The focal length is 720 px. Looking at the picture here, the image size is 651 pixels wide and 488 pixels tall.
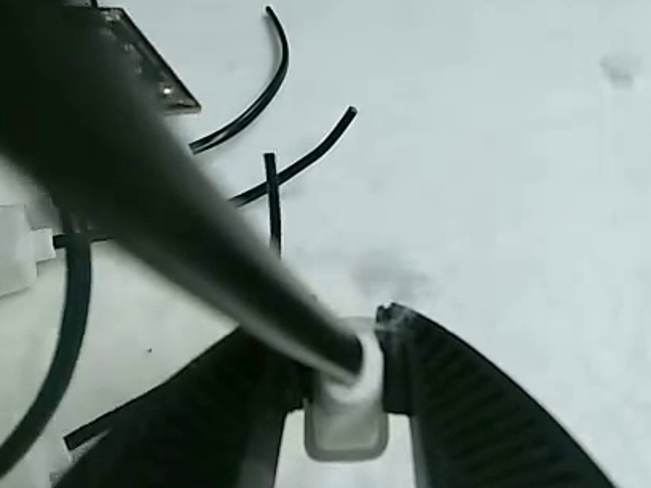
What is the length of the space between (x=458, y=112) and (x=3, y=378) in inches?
8.34

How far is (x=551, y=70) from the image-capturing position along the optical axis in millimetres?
349

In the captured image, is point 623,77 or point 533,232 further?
point 623,77

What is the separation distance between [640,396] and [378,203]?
121 millimetres

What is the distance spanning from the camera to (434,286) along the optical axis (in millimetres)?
266

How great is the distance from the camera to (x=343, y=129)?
315 mm

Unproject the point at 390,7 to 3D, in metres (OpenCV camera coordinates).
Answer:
(0.035, -0.128, 0.381)

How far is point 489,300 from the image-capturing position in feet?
0.860

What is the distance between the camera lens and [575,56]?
35.8 cm

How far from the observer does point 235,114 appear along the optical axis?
0.325m

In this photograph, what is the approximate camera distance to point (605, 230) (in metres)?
0.284

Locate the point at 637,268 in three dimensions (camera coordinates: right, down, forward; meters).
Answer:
(0.121, 0.010, 0.272)

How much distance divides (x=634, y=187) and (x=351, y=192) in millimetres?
121

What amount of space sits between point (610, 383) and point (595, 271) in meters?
0.048

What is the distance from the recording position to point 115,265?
0.893ft

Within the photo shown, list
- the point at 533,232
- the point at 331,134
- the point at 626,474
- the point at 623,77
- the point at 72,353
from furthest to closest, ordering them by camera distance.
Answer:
1. the point at 623,77
2. the point at 331,134
3. the point at 533,232
4. the point at 72,353
5. the point at 626,474

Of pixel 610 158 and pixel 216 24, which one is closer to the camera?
pixel 610 158
